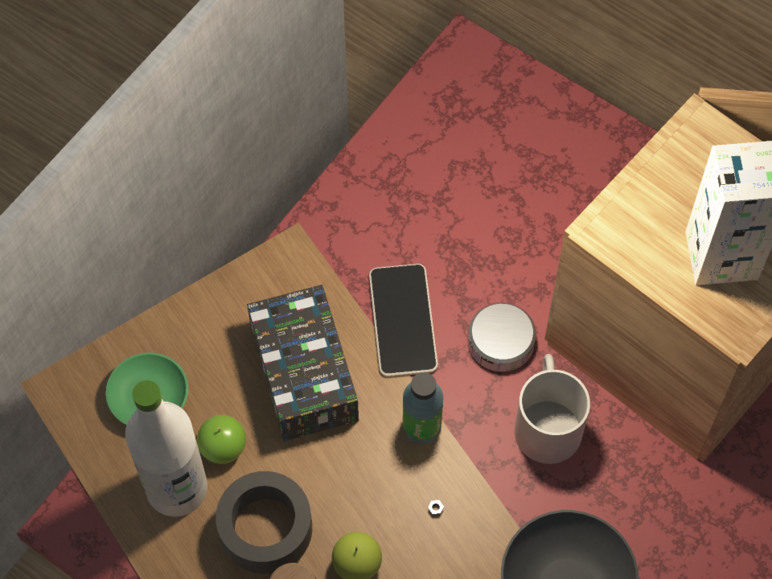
* **Distance (the roll of tape at (252, 493), the can at (502, 337)):** 0.37 m.
* **depth reading for the can:** 2.24 m.
* **the bottle at (165, 453) z-depth:** 2.00 m.
